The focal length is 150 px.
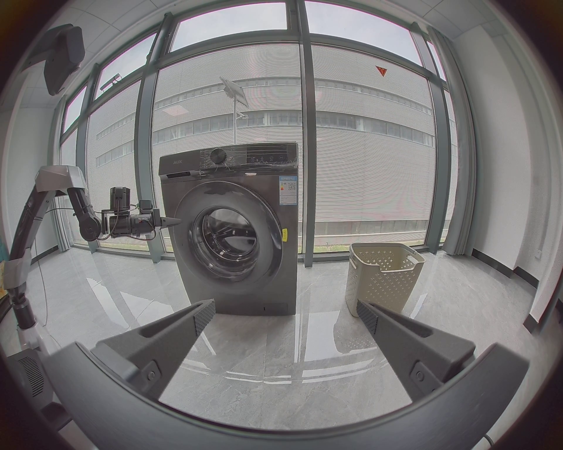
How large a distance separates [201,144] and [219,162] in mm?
846

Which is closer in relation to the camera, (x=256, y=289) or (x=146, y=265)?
(x=256, y=289)

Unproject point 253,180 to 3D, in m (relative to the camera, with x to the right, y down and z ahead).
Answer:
(-0.103, -0.166, 0.542)

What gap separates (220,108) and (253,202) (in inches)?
41.17

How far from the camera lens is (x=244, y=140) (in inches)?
42.82

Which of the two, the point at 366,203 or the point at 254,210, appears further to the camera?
the point at 366,203

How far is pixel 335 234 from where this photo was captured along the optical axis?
4.206ft

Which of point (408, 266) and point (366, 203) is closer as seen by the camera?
point (408, 266)

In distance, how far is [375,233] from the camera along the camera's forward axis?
50.72 inches

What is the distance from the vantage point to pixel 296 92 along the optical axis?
3.224 ft

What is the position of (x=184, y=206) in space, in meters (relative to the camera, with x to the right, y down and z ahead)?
(-0.405, -0.078, 0.568)

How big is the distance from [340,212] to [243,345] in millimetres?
1127

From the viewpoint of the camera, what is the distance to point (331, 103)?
37.97 inches

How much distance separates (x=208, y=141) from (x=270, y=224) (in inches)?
39.48

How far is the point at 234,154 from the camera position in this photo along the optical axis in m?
0.514

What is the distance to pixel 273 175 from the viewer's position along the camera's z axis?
538 mm

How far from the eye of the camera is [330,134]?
104.1cm
